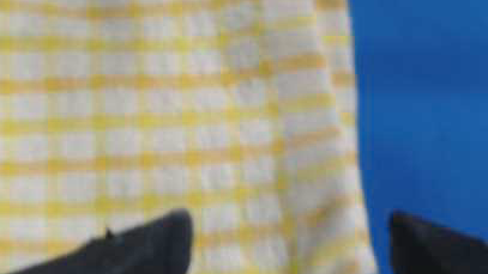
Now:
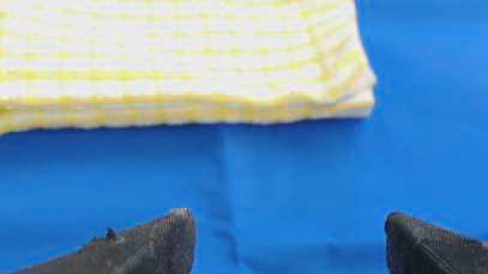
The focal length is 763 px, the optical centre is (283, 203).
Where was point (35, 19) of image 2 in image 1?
out of view
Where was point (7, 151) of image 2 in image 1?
out of view
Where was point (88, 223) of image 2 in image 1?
out of view
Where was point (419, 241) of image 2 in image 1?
on the gripper
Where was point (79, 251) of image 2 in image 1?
on the gripper
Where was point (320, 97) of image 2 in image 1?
out of view
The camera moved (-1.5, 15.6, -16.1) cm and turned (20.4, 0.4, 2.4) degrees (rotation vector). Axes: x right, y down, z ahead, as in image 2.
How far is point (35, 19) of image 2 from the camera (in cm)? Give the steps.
In image 1: out of view, so can't triangulate
Depth by eye ≈ 35.8 cm
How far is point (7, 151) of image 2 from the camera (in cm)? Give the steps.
In image 1: out of view, so can't triangulate
Depth by eye ≈ 33.7 cm
